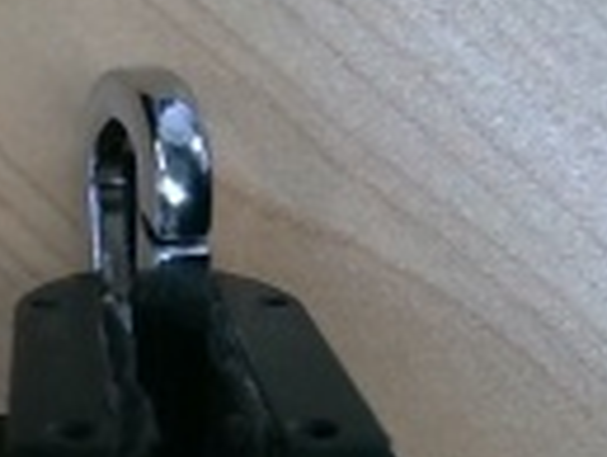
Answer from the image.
### What's the range from the camera to the metal carabiner at column 143, row 171?
8.3 cm

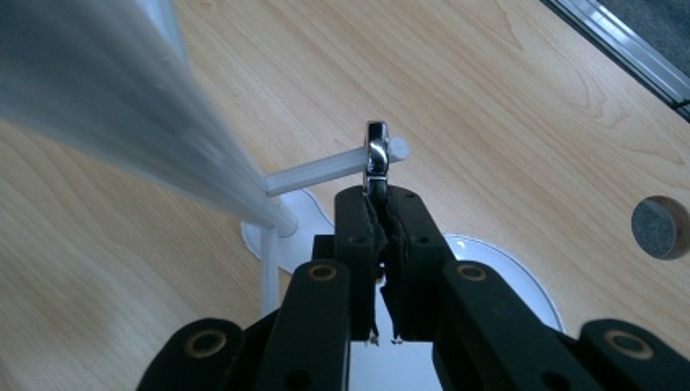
### What's the range from the camera to the point at column 677, row 210?
27.5 cm

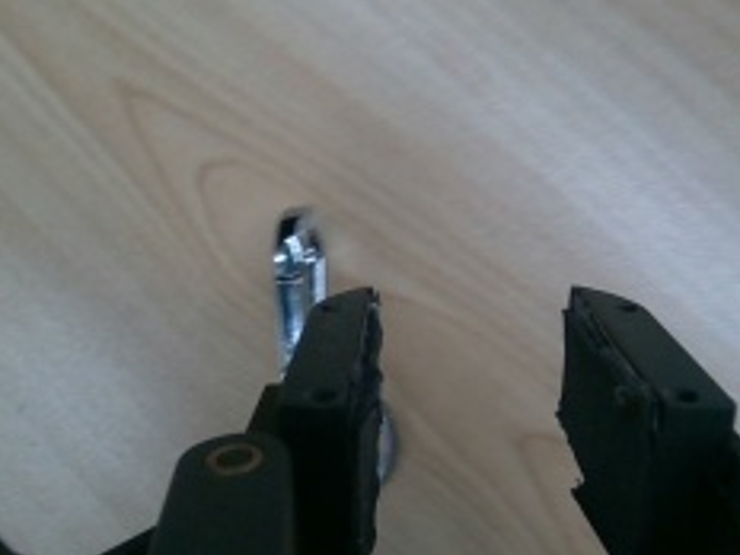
### What's the range from the camera to the clip at column 295, row 279?
16.3 cm

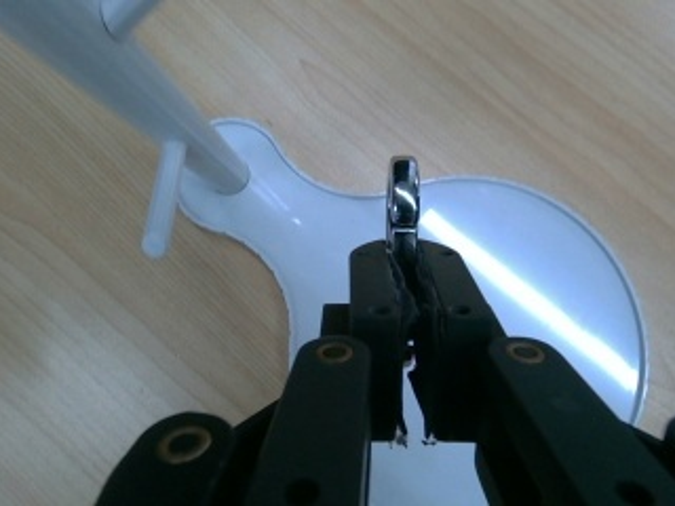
### What's the range from the camera to the point at column 338, row 167?
23.9 cm

